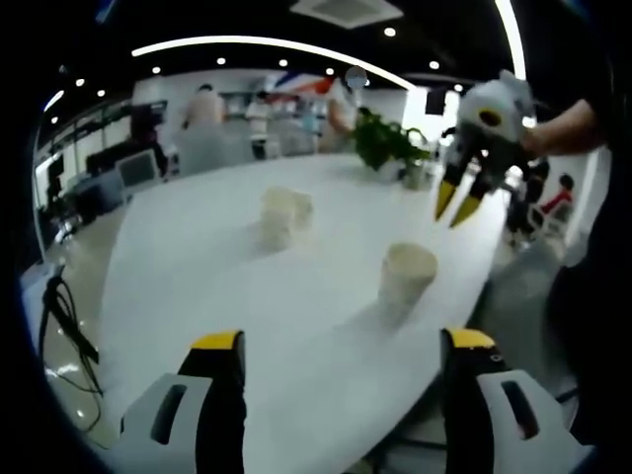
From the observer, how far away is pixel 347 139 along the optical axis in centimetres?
147.9

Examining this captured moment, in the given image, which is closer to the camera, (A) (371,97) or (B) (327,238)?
(B) (327,238)

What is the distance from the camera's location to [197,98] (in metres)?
1.525

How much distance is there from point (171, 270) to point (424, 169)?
94.2 centimetres

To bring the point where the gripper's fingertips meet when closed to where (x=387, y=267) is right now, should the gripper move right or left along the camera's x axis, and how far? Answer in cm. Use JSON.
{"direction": "right", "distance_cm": 6.2}

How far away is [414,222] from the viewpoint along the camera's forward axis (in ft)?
1.896

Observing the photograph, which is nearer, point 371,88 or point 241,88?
point 241,88

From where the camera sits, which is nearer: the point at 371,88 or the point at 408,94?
the point at 408,94

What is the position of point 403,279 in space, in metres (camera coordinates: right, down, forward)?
(0.077, 0.043, 0.238)

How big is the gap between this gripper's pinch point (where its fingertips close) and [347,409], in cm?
13.9

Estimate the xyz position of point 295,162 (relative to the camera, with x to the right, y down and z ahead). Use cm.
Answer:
(-24.1, -46.2, 112.6)

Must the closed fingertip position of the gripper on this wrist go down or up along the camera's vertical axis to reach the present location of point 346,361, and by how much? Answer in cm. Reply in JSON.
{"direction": "down", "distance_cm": 9.4}

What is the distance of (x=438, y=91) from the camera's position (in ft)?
5.332

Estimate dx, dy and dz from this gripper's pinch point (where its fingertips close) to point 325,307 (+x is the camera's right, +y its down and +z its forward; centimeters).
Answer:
(-1.6, 4.4, 17.6)

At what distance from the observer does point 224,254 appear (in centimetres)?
37.6

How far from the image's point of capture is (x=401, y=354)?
24.0 cm

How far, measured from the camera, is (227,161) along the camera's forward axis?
99.2 cm

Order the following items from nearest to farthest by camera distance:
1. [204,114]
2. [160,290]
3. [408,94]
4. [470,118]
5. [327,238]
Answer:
[470,118]
[160,290]
[327,238]
[204,114]
[408,94]

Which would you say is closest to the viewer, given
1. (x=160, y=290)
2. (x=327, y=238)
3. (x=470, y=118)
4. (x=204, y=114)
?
(x=470, y=118)

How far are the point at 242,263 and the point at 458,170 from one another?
0.376 m

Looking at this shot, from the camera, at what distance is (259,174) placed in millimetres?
878

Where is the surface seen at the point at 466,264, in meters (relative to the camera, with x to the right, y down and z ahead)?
(0.298, 0.048, 0.423)

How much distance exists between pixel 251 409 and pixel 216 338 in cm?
15.3

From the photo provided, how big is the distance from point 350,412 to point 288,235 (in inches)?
12.77

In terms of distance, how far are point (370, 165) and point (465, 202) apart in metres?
0.724

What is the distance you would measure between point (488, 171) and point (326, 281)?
11.41 inches

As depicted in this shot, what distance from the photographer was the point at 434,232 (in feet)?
1.759
